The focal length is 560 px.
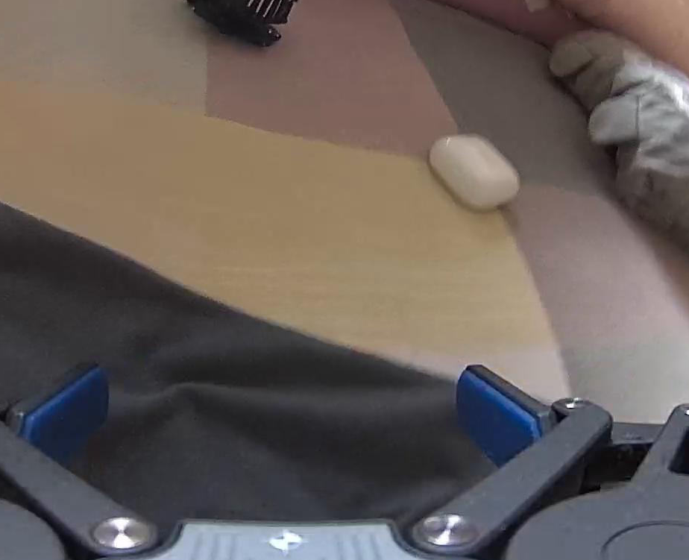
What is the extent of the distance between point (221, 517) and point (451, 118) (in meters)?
0.298

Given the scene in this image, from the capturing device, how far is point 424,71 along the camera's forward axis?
395 mm

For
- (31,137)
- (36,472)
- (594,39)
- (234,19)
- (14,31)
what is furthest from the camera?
(594,39)

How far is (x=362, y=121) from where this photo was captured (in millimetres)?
318

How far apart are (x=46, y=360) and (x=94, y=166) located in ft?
0.319

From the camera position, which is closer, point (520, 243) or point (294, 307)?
point (294, 307)

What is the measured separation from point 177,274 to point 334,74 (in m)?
0.196

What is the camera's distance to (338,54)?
0.360 m

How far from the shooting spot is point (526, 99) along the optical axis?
1.448 ft

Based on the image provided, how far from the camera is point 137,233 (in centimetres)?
20.6

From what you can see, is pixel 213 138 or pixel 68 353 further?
pixel 213 138

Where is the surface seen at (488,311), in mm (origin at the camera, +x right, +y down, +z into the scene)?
(69, 15, 260)

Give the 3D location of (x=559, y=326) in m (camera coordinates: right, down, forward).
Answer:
(0.112, 0.025, 0.275)

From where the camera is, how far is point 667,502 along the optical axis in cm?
6.0

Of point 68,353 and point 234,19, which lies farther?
point 234,19

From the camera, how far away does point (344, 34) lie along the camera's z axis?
38.5 centimetres

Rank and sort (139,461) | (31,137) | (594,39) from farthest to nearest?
(594,39) > (31,137) > (139,461)

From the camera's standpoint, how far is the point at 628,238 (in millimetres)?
367

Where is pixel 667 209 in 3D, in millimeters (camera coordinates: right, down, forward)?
(253, -49, 379)

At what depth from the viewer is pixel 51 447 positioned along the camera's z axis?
101 mm

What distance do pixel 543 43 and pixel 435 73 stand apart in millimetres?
254

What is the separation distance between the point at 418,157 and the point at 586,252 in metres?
0.124

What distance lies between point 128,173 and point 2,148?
58 mm
